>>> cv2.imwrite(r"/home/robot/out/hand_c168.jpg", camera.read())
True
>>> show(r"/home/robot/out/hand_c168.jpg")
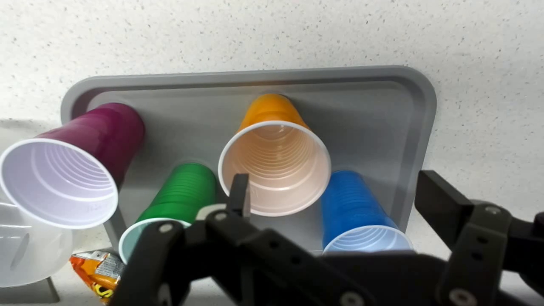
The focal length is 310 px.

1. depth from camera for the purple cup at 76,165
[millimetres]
around 309 millimetres
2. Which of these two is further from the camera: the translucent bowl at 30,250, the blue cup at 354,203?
the translucent bowl
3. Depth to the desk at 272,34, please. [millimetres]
around 316 millimetres
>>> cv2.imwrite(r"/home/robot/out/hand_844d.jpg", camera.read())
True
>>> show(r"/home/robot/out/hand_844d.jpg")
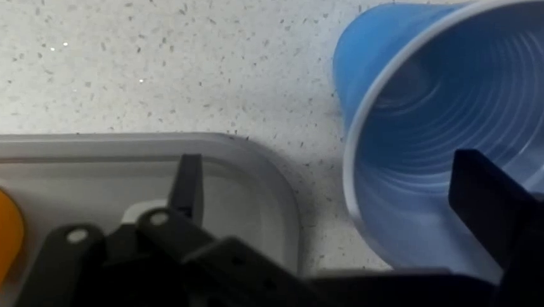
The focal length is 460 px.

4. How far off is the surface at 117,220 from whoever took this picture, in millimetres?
around 265 millimetres
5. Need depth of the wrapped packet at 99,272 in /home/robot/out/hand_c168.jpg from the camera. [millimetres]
around 417 millimetres
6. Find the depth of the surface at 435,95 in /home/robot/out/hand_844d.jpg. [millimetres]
around 231 millimetres
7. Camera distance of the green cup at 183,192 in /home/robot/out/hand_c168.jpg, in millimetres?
around 323 millimetres
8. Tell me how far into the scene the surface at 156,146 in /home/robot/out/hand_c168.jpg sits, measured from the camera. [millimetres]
around 375 millimetres
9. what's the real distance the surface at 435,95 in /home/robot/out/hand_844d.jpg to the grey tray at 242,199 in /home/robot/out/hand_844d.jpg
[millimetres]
around 116 millimetres
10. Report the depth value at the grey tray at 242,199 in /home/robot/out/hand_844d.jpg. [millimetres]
around 265 millimetres
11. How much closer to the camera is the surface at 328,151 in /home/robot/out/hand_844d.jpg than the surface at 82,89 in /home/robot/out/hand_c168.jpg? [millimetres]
62 millimetres
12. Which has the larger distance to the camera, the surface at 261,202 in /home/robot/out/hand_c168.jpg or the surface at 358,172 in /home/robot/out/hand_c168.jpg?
the surface at 358,172 in /home/robot/out/hand_c168.jpg
